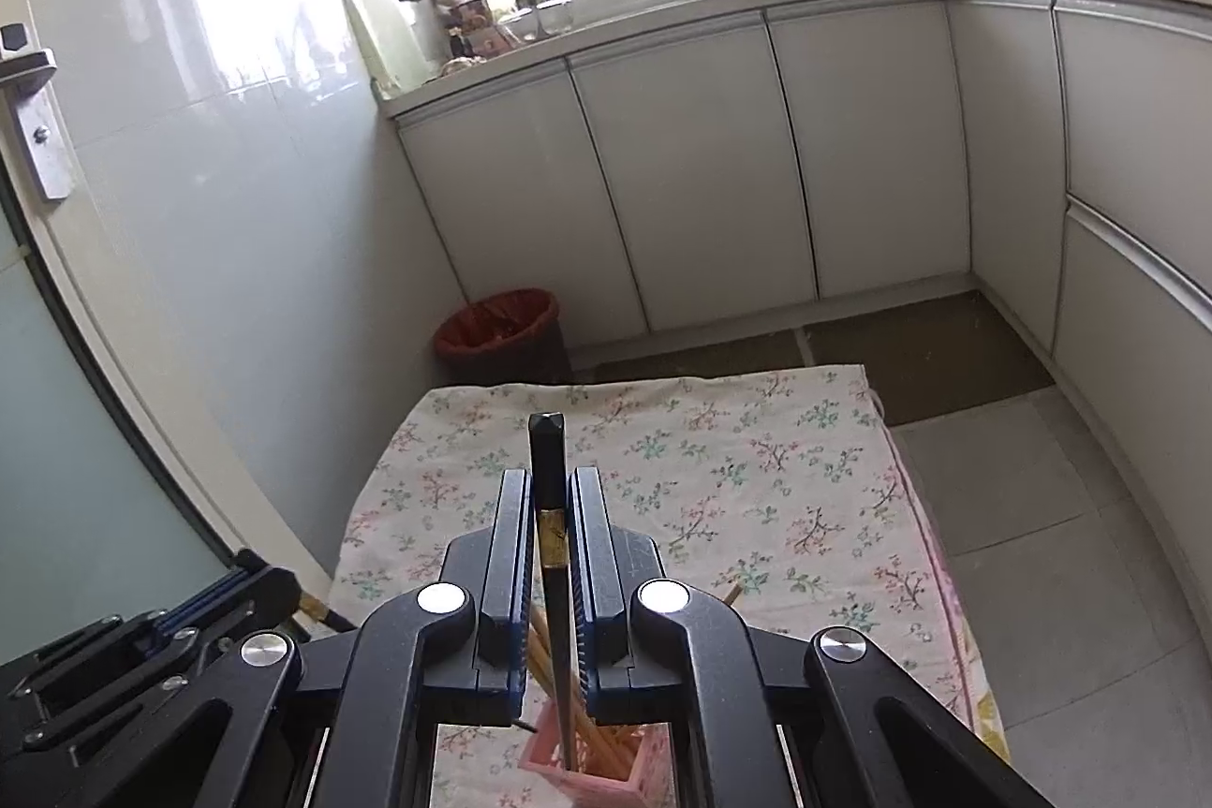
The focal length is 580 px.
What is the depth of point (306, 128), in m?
0.852
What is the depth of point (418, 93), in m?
1.073
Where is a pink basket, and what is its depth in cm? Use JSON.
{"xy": [640, 793], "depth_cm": 25.9}
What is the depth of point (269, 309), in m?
0.724
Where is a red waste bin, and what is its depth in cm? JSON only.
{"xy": [504, 353], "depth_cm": 103.7}
